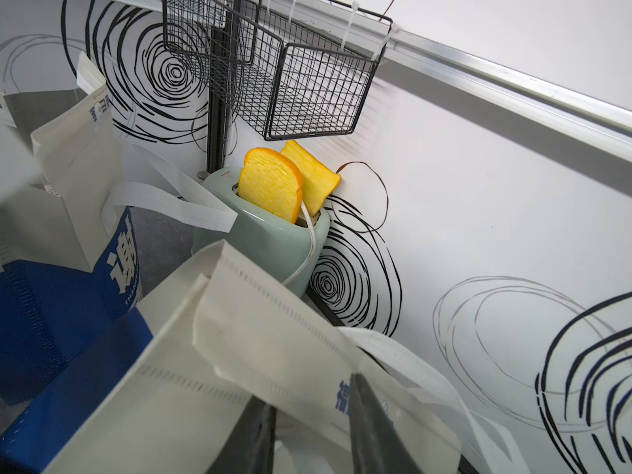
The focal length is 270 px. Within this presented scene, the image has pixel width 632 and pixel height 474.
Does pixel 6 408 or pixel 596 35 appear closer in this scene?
pixel 596 35

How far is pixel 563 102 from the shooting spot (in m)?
0.228

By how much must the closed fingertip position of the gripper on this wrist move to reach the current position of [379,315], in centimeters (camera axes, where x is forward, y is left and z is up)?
(38.8, -11.6, -8.2)

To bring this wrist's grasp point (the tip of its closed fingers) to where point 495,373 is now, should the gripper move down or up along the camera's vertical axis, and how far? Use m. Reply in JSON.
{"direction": "down", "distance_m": 0.127}

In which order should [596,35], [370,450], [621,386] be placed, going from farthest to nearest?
1. [621,386]
2. [596,35]
3. [370,450]

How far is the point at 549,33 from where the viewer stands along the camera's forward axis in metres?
0.249

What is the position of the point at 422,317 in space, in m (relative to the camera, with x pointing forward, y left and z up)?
(0.428, -0.172, -0.121)

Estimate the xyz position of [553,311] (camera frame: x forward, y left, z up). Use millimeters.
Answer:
(310, -275, -81)

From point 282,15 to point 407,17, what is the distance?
19.5 cm

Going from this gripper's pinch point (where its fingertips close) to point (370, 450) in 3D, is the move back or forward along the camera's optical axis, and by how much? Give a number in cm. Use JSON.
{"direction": "back", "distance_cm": 3.2}

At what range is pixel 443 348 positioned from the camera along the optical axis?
414 millimetres

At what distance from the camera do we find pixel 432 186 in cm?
36.8

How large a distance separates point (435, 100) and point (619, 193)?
0.201 metres

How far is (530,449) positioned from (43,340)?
23.47 inches

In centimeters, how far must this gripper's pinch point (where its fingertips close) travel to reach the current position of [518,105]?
29.4

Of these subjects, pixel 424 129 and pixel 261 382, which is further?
pixel 424 129

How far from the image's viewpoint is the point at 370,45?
323mm

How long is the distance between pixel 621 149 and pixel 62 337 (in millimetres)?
533

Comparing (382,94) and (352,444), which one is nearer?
(352,444)

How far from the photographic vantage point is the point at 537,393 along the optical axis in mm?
342

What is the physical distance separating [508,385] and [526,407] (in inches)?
1.16

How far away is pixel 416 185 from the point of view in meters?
0.383

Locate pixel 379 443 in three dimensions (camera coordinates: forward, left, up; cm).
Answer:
(6.3, -1.5, -4.6)

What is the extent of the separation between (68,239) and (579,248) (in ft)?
1.593

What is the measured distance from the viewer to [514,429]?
0.370 m

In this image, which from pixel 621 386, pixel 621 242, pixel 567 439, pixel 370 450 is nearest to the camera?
pixel 370 450

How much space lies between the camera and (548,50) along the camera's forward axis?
0.825ft
